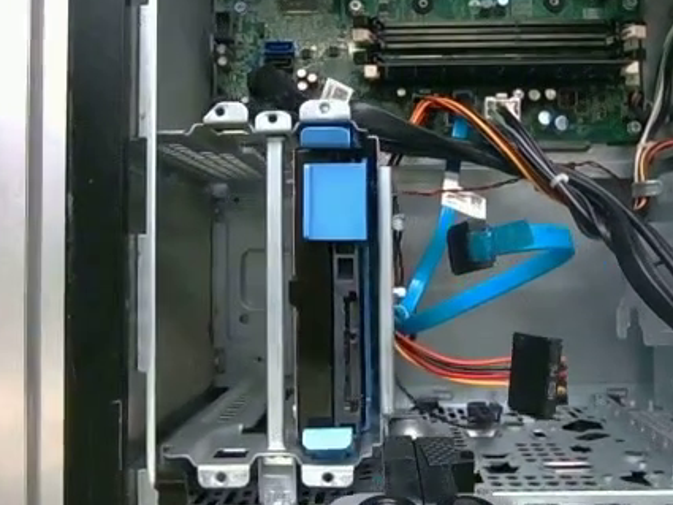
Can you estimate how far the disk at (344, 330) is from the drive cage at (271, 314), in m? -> Around 0.026 m, point to point.
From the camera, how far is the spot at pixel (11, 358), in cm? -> Estimated at 38.9 cm.
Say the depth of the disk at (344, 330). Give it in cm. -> Its depth is about 21.9 cm.
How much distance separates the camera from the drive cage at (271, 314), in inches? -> Somewhere near 8.6 in.
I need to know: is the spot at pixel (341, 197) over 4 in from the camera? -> Yes.
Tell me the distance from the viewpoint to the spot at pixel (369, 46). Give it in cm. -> 34.3 cm, roughly.
